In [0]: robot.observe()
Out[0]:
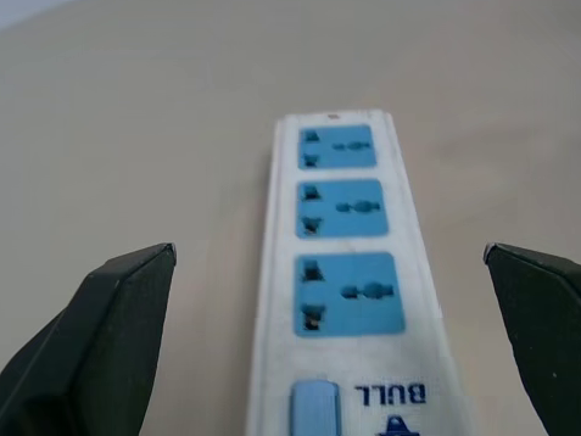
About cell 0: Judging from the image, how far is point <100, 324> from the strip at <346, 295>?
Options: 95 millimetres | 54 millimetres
95 millimetres
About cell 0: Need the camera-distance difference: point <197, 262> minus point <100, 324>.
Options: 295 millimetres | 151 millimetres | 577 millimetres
151 millimetres
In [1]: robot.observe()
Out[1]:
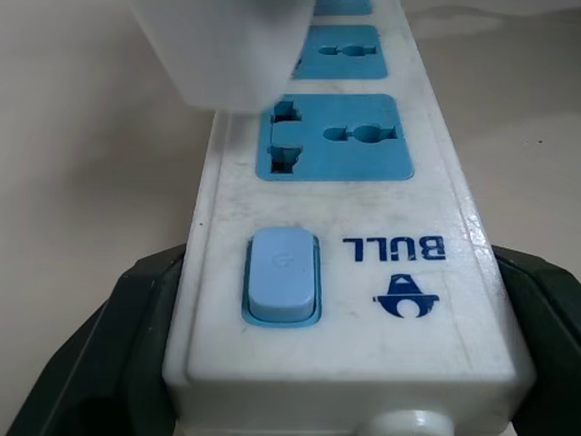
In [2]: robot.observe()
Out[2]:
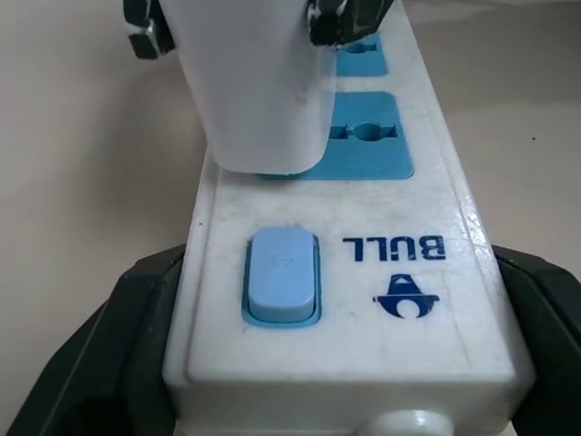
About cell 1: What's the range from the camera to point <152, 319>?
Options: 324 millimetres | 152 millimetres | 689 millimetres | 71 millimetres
71 millimetres
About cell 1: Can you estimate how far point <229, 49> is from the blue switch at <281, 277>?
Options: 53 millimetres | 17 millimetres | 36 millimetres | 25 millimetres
36 millimetres
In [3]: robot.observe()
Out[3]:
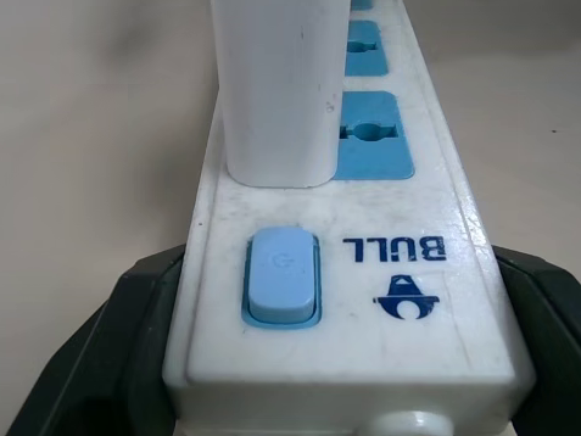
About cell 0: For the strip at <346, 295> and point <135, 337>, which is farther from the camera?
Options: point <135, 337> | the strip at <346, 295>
the strip at <346, 295>
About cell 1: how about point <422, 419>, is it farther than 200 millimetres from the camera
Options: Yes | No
No
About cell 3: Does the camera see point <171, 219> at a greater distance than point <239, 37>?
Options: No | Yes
Yes
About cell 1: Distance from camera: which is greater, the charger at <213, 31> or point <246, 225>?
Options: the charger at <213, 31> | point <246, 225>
point <246, 225>
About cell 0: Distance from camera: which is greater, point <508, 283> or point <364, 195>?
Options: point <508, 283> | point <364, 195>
point <364, 195>
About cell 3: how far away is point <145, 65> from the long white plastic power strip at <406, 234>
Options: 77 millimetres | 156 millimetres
156 millimetres
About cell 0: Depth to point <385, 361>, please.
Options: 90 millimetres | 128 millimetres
128 millimetres
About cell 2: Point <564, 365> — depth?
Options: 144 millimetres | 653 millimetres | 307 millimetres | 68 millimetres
68 millimetres
